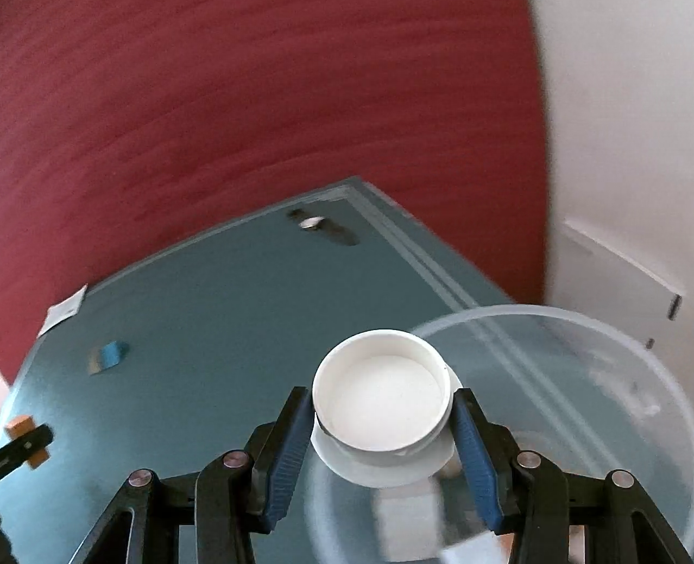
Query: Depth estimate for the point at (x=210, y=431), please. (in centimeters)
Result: 23.0
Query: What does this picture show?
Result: A black two-fingered gripper with blue pads holds a white round cup over a clear bowl on a dark teal surface, with a red backdrop behind.
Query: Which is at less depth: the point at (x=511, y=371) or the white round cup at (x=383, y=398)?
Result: white round cup at (x=383, y=398)
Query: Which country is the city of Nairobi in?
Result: Kenya
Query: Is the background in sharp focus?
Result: No, the background looks soft and somewhat blurry.
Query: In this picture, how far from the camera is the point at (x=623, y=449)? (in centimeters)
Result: 13.4
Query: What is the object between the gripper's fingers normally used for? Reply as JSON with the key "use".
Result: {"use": "holding drinks or small amounts of food"}
